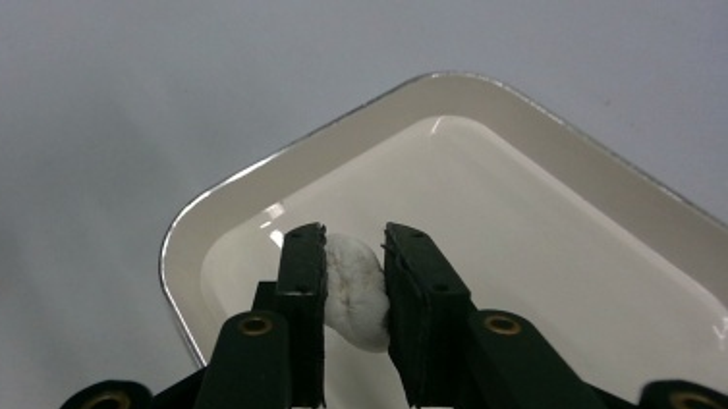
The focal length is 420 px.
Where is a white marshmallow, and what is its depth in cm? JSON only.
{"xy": [356, 305], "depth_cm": 9.0}
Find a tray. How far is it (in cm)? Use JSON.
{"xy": [582, 249], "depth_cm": 14.2}
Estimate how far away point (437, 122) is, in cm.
18.1
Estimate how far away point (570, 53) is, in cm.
20.2
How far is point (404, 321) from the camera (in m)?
0.081
